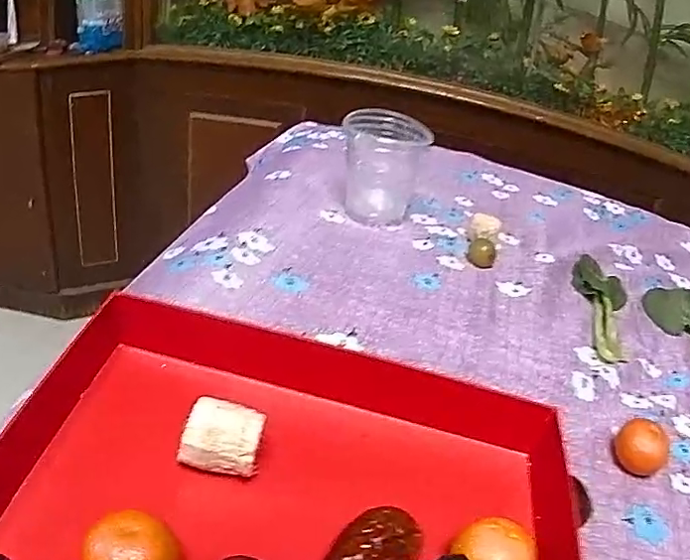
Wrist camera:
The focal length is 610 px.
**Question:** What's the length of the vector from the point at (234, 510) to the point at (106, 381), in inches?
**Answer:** roughly 3.8in

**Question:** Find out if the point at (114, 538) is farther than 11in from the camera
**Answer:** No.

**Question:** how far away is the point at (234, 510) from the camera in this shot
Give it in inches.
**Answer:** Looks like 9.1in.

